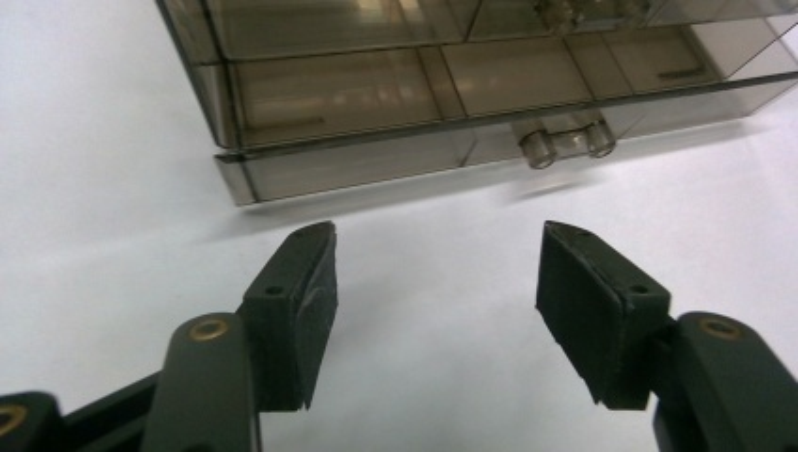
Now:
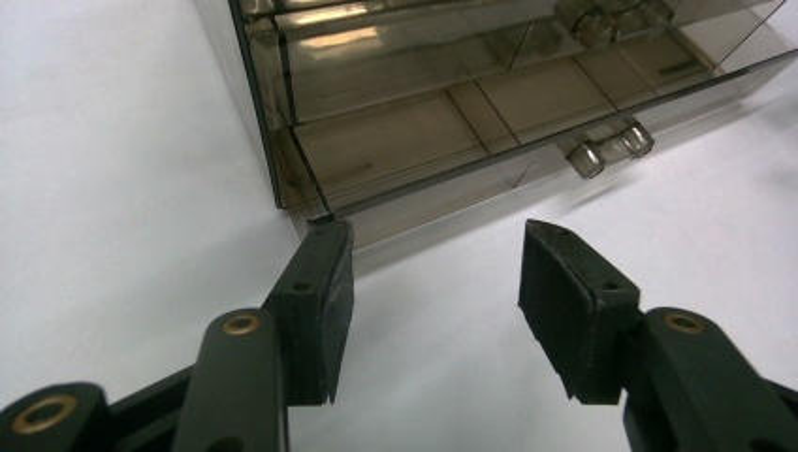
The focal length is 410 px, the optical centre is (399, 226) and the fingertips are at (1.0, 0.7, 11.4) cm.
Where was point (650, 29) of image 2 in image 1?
[621, 18]
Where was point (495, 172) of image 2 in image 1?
[438, 145]
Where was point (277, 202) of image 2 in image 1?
[217, 140]
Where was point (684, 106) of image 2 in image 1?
[664, 111]
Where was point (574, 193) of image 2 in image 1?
[529, 183]
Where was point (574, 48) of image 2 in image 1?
[539, 28]
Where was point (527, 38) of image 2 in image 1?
[483, 8]
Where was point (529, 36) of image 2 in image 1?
[486, 6]
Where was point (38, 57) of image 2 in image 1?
out of view
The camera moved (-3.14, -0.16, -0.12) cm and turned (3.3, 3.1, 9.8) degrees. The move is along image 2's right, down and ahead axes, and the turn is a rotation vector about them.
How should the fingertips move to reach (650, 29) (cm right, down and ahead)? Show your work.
Same point in image 1: (621, 18)
Lens distortion: small
With the camera's turn undone = (621, 18) rotated by (-3.3, -3.1, -9.8) degrees = (553, 21)
Disparity in x = 553 − 650 = -97 px
Pixels from centre = 553 − 399 = 154 px
Depth = (focal length × move right − pixels from centre × move ahead) ÷ disparity = (410 × (-3.14) − 154 × (-0.12)) ÷ (-97) = (-1287.4 − (-18.48)) ÷ (-97) = -1268.92 ÷ (-97) = 13.1 cm
Right of the camera = (x − centre x) × depth ÷ focal length = (650 − 399) × 13.1 ÷ 410 = 8.0 cm
Down from the camera = (y − centre y) × depth ÷ focal length = (29 − 226) × 13.1 ÷ 410 = -6.3 cm
From the fingertips = (right, down, depth) − fingertips = (8.0, -6.3, 13.1) − (1.0, 0.7, 11.4) = (7.0, -7.0, 1.7) cm
Between the fingers? no
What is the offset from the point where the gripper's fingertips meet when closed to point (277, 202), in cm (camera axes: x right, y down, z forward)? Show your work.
Same point in image 1: (217, 140)
Lens distortion: small
With the camera's turn undone = (217, 140) rotated by (-3.3, -3.1, -9.8) degrees = (181, 197)
Disparity in x = 181 − 277 = -96 px
Pixels from centre = 181 − 399 = -218 px
Depth = (focal length × move right − pixels from centre × move ahead) ÷ disparity = (410 × (-3.14) − (-218) × (-0.12)) ÷ (-96) = (-1287.4 − 26.16) ÷ (-96) = -1313.56 ÷ (-96) = 13.7 cm
Right of the camera = (x − centre x) × depth ÷ focal length = (277 − 399) × 13.7 ÷ 410 = -4.1 cm
Down from the camera = (y − centre y) × depth ÷ focal length = (202 − 226) × 13.7 ÷ 410 = -0.8 cm
From the fingertips = (right, down, depth) − fingertips = (-4.1, -0.8, 13.7) − (1.0, 0.7, 11.4) = (-5.1, -1.5, 2.3) cm
Between the fingers? no
